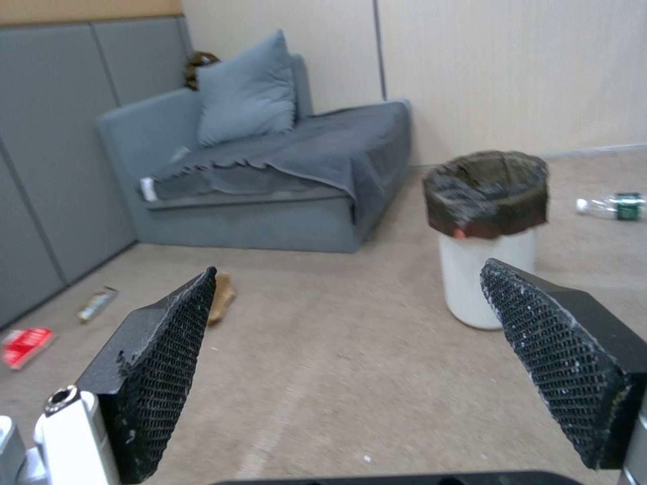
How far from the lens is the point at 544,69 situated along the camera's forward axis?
1.393m

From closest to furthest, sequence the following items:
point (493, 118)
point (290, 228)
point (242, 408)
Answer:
point (242, 408) → point (290, 228) → point (493, 118)

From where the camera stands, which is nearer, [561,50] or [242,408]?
[242,408]

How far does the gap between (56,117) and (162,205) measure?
1.750 ft

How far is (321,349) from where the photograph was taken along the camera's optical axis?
86.8cm

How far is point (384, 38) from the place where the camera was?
161.1 cm

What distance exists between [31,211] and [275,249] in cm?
106.7

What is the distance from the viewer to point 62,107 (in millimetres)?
1487

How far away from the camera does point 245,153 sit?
1.416 metres

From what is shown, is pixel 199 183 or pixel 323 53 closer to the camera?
pixel 199 183

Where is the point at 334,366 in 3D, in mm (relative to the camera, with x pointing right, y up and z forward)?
(33, -219, 813)

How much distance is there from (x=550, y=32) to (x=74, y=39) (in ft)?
6.957

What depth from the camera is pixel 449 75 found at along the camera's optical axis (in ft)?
5.082

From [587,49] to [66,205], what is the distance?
2.308 meters

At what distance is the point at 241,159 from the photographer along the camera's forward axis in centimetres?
131.6

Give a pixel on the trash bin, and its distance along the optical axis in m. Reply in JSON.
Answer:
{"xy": [487, 236], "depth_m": 0.679}

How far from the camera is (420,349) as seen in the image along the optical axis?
0.795 metres

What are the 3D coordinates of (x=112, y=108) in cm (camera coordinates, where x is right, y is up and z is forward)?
(-107.5, 54.0, 168.3)
